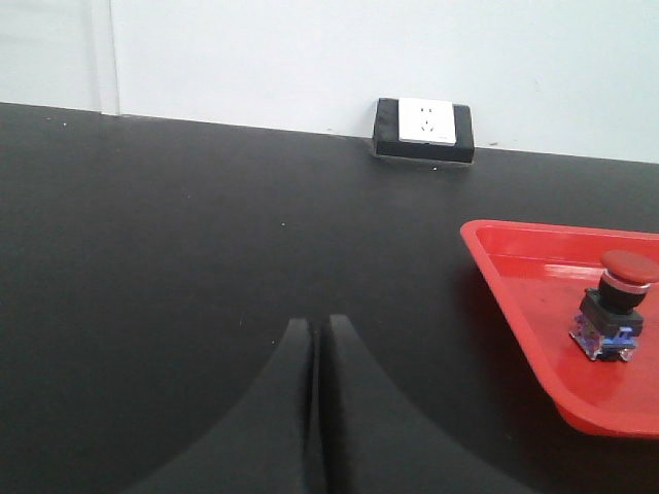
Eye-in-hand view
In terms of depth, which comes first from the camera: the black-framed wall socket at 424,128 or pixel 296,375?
Pixel 296,375
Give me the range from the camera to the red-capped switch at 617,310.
Roughly 36.1 cm
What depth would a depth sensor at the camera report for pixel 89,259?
Roughly 44.3 cm
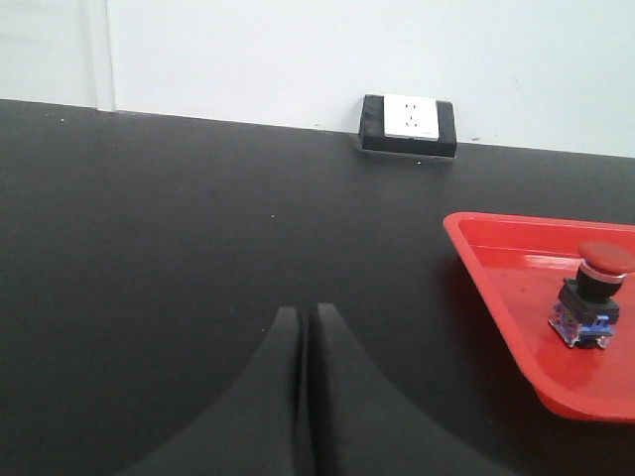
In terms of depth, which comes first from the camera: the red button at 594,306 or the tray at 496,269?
The red button
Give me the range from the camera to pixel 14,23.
Roughly 78.7 cm
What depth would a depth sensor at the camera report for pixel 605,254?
Roughly 35.4 cm
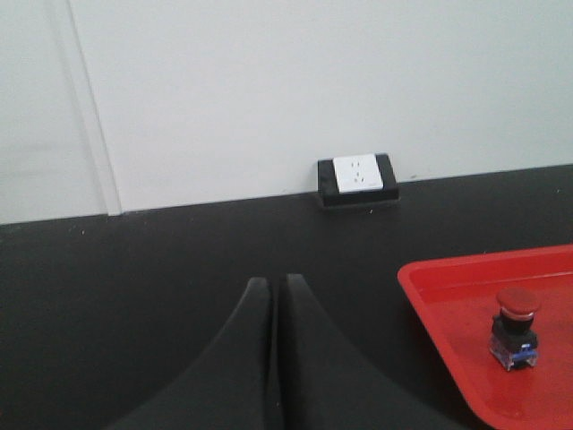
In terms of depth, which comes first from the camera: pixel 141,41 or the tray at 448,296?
The tray at 448,296
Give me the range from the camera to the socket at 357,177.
Roughly 86.7 cm
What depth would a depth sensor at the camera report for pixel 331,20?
Roughly 81.5 cm
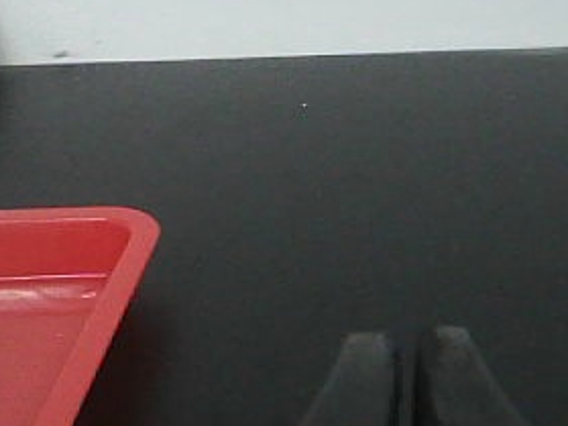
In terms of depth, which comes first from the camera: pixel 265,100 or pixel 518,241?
Pixel 518,241
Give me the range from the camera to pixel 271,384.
Roughly 44.4 cm
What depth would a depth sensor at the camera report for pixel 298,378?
Roughly 44.7 cm
